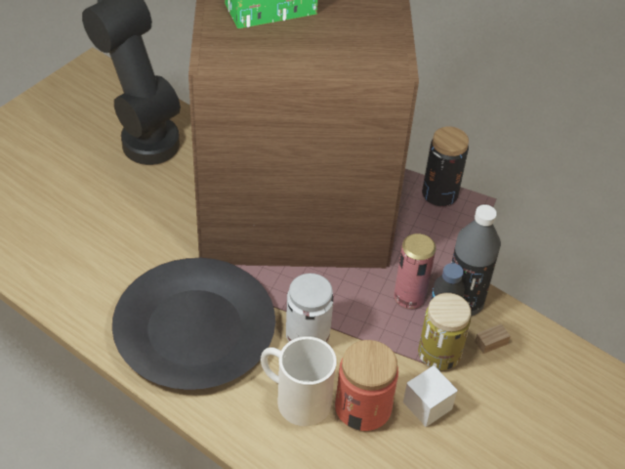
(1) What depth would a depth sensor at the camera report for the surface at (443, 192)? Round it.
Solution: 1.8 metres
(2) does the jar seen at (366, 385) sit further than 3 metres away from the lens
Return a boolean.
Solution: False
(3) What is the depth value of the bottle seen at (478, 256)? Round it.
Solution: 1.6 metres
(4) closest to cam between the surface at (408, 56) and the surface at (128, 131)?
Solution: The surface at (408, 56)
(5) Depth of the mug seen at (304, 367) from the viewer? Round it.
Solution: 1.6 metres
